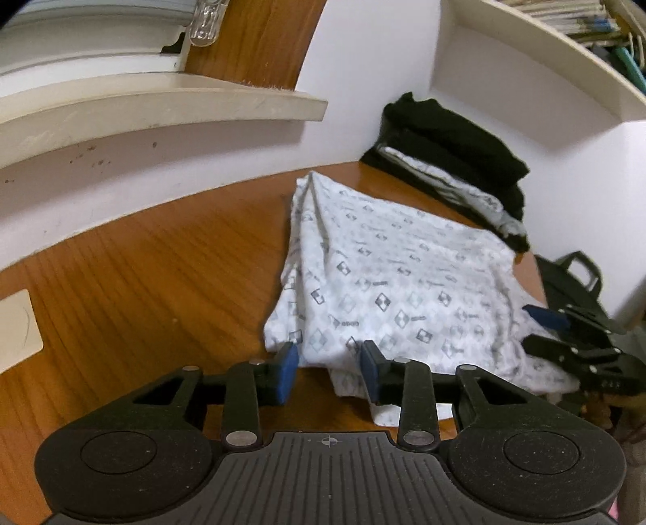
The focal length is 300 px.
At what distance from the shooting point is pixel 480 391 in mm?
78

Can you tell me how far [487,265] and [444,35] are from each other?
69.1cm

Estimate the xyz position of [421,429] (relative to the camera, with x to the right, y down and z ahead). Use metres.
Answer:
(0.021, 0.037, 0.062)

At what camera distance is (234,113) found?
8.97 inches

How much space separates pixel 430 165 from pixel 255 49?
44.4 centimetres

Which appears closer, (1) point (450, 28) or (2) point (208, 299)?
(2) point (208, 299)

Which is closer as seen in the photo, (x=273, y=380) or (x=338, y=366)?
(x=273, y=380)

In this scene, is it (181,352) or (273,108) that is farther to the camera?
(273,108)

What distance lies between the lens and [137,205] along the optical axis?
0.769ft

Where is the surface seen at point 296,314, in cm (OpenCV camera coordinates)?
(-2.2, 2.7, 18.6)

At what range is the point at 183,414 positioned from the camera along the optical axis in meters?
0.065

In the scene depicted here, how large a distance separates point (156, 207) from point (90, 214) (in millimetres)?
71

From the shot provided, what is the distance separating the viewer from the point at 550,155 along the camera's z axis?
2.146ft

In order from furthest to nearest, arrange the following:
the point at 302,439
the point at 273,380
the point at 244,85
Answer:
the point at 244,85 > the point at 273,380 > the point at 302,439

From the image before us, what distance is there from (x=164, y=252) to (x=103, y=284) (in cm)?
6.0

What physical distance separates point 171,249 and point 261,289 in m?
0.082

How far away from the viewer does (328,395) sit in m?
0.172

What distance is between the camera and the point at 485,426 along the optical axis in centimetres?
5.9

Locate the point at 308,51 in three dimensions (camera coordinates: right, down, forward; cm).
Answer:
(-2.9, -26.4, 29.8)

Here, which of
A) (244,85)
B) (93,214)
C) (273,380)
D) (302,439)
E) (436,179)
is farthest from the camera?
(436,179)

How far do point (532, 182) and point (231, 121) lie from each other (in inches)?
32.21

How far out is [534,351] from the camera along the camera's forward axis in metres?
0.225

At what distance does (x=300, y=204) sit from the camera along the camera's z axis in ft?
0.970
